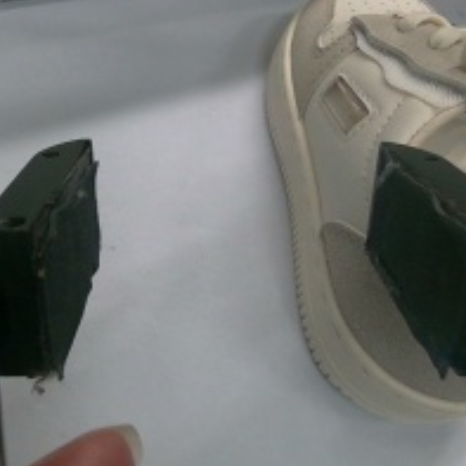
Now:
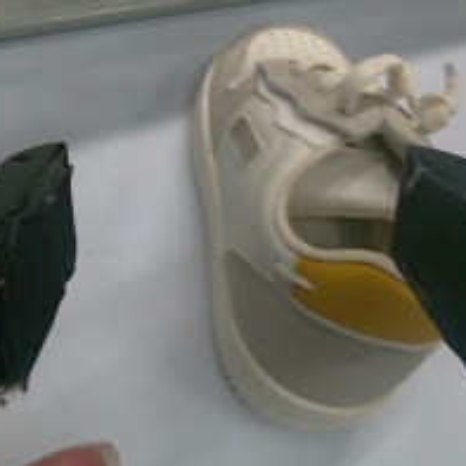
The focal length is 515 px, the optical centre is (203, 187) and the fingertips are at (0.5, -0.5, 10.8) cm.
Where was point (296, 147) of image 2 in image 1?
[415, 109]
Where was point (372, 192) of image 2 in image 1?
out of view
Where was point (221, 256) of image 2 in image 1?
[315, 231]
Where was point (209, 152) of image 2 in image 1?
[295, 116]
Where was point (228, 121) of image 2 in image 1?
[319, 82]
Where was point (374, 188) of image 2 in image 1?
out of view
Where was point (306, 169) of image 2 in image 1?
[429, 133]
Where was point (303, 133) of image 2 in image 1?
[423, 93]
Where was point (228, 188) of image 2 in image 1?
[323, 155]
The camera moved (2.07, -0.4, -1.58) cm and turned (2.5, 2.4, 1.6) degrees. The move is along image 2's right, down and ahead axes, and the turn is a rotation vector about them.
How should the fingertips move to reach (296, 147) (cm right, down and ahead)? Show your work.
Match in image 1: (415, 109)
Lens distortion: small
With the camera's turn undone = (415, 109) rotated by (-2.5, -2.4, -1.6) degrees = (387, 127)
Disparity in x = 387 - 296 = 91 px
Pixels from centre = 387 - 203 = 184 px
Depth = (focal length · move right - pixels from centre · move ahead) / disparity = (515 · 2.07 - 184 · (-1.58)) / 91 = (1066.05 - (-290.72)) / 91 = 1356.77 / 91 = 14.9 cm
Right of the camera = (x - centre x) · depth / focal length = (296 - 203) · 14.9 / 515 = 2.7 cm
Down from the camera = (y - centre y) · depth / focal length = (147 - 187) · 14.9 / 515 = -1.2 cm
From the fingertips = (right, down, depth) - fingertips = (2.7, -1.2, 14.9) - (0.5, -0.5, 10.8) = (2.2, -0.7, 4.1) cm
Is that point where the fingertips would close? no
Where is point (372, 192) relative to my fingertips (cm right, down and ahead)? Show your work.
Match in image 1: out of view, so can't triangulate
Depth by eye ≈ 16.0 cm
Right of the camera = (x - centre x) · depth / focal length = (372 - 203) · 16.0 / 515 = 5.3 cm
Down from the camera = (y - centre y) · depth / focal length = (192 - 187) · 16.0 / 515 = 0.2 cm
From the fingertips = (right, down, depth) - fingertips = (5.3, 0.2, 16.0) - (0.5, -0.5, 10.8) = (4.8, 0.7, 5.2) cm
Is that point where the fingertips would close? no
